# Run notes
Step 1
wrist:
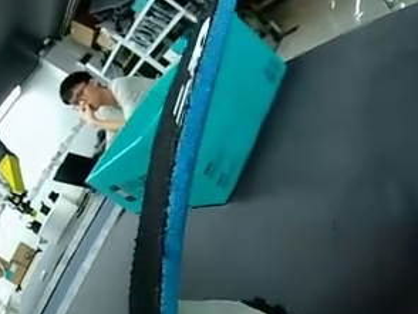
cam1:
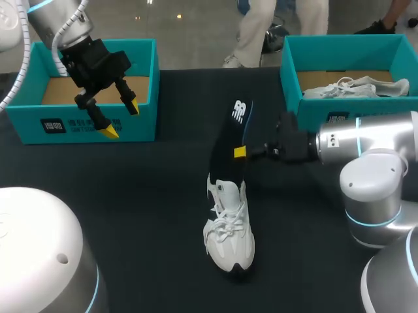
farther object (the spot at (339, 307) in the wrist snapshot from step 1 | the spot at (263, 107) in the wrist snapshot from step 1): the spot at (263, 107) in the wrist snapshot from step 1
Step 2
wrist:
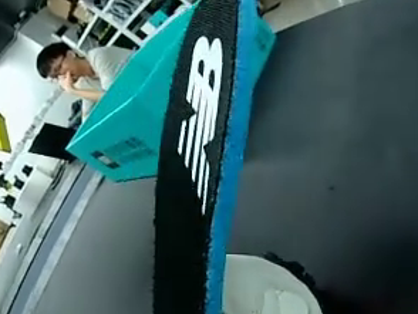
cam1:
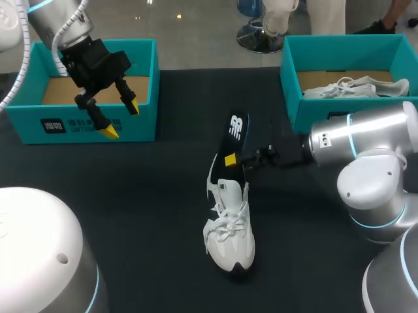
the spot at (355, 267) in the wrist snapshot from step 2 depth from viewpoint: 18.2cm
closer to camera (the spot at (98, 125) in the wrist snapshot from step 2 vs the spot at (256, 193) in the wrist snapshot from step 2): the spot at (256, 193) in the wrist snapshot from step 2
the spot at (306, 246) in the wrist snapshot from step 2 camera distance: 22.4cm
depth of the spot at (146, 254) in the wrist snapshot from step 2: 38.1cm
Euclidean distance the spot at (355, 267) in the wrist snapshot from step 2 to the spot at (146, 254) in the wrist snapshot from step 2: 28.1cm
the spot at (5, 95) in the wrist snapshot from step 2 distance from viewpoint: 384.4cm
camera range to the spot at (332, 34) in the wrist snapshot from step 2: 39.3cm
